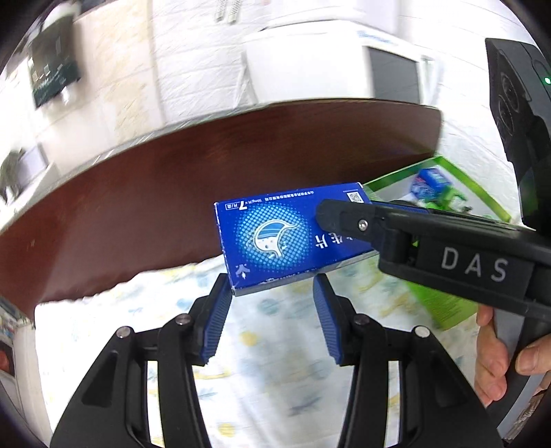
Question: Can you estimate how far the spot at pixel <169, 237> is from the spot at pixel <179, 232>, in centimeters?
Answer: 1.2 cm.

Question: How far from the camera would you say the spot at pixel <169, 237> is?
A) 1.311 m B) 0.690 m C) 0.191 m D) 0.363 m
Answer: C) 0.191 m

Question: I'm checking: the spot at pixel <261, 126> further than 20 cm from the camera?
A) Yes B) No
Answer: B) No

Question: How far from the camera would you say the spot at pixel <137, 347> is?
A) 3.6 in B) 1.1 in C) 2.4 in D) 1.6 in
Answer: C) 2.4 in

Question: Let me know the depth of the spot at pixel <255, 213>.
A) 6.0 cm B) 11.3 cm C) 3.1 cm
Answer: B) 11.3 cm

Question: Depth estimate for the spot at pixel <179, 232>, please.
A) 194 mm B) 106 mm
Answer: A) 194 mm

